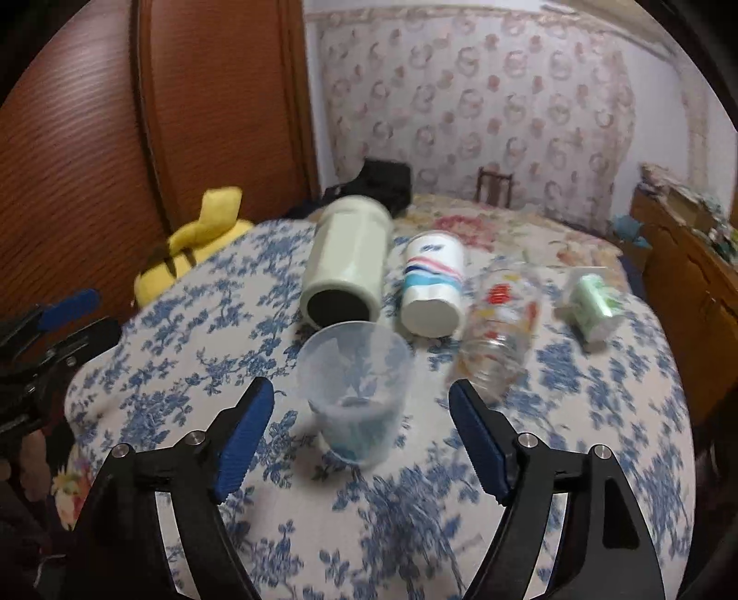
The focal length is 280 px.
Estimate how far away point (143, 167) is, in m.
0.575
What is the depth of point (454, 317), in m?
0.223
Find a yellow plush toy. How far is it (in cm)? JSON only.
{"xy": [219, 225], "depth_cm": 62.7}
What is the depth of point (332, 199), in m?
1.215
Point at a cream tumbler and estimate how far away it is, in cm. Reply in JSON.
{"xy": [344, 272], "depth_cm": 21.7}
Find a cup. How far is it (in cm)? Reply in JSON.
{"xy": [431, 309], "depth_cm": 22.3}
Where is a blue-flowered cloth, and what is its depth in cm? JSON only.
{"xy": [316, 528], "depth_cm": 13.0}
